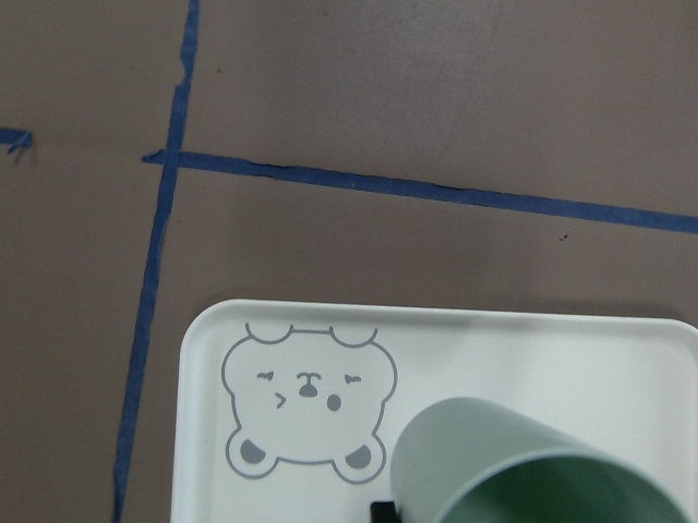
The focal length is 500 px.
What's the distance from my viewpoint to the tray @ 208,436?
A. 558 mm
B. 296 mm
B. 296 mm

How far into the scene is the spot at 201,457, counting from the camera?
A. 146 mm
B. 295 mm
B. 295 mm

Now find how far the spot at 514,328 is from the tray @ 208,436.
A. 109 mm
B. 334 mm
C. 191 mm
C. 191 mm

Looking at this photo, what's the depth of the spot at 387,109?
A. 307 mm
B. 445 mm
A. 307 mm

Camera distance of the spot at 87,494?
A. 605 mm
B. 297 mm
B. 297 mm

